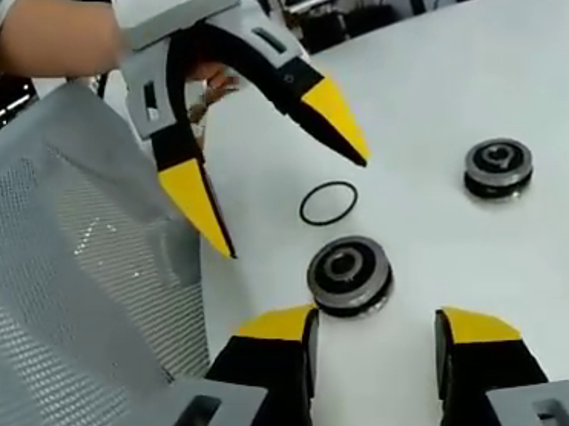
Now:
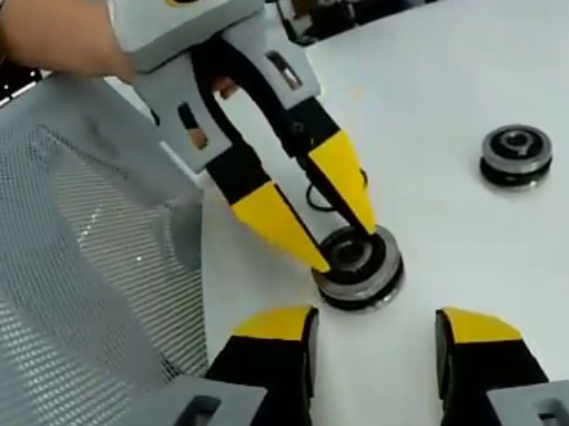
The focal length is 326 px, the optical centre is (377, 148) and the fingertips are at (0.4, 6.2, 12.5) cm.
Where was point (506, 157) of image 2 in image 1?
[489, 170]
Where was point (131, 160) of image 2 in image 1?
[127, 174]
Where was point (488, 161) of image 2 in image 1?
[471, 175]
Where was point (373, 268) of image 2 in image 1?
[364, 278]
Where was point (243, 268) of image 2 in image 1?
[242, 281]
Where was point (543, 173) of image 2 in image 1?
[525, 185]
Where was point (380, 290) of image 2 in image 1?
[371, 297]
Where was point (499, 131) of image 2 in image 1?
[481, 145]
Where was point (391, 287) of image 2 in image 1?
[382, 294]
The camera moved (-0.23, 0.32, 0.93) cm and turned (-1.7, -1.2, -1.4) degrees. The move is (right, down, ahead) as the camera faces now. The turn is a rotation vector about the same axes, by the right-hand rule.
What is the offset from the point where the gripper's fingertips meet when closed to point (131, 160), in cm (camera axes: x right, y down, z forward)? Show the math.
Match in image 1: (127, 174)
Lens distortion: too large to triangulate
Depth: about 23.2 cm
Right of the camera: about -22.1 cm
Down from the camera: about 1.0 cm
Offset = (right, down, depth) - fingertips = (-22.1, 1.0, 23.2) - (0.4, 6.2, 12.5) = (-22.5, -5.2, 10.7) cm
Is that point where the fingertips would close? no
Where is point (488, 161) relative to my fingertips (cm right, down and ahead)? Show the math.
Match in image 1: (471, 175)
Lens distortion: small
Without the rotation = (471, 175) rotated by (1.7, 1.2, 1.4) degrees = (478, 168)
Parallax in x = 478 - 488 = -10 px
Pixels from centre = 478 - 377 = 101 px
Depth = (focal length * move right - pixels from centre * move ahead) / parallax = (326 * (-0.23) - 101 * 0.93) / (-10) = (-74.98 - 93.93) / (-10) = -168.91 / (-10) = 16.9 cm
Right of the camera: about 6.0 cm
Down from the camera: about 0.7 cm
Offset = (right, down, depth) - fingertips = (6.0, 0.7, 16.9) - (0.4, 6.2, 12.5) = (5.6, -5.5, 4.4) cm
Is that point where the fingertips would close? no
